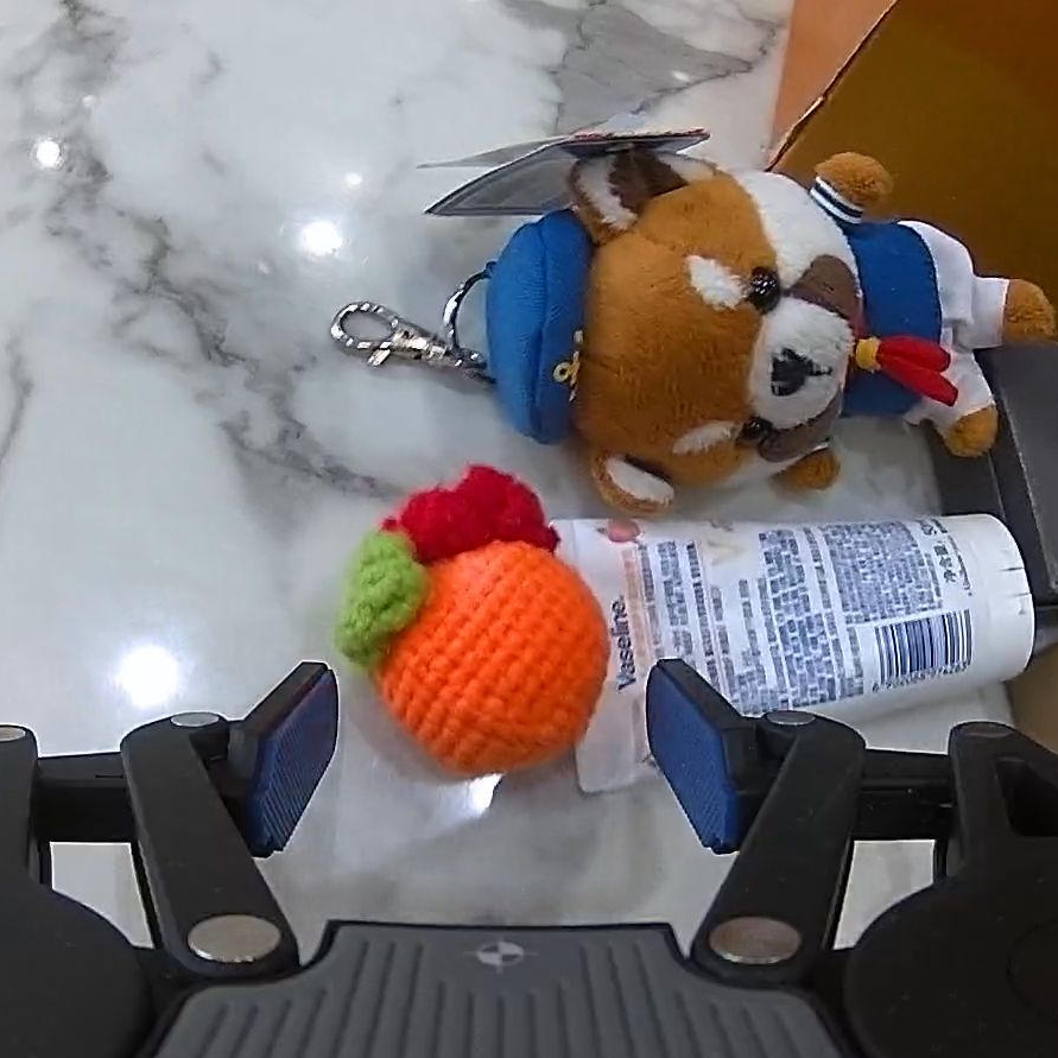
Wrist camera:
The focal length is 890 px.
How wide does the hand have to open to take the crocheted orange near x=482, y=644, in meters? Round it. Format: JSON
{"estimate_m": 0.04}

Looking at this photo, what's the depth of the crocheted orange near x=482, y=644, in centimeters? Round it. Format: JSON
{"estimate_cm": 14}

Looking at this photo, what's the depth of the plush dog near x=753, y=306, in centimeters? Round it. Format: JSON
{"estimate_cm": 16}

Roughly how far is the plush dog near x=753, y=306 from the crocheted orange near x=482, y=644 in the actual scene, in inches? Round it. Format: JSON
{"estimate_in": 3}

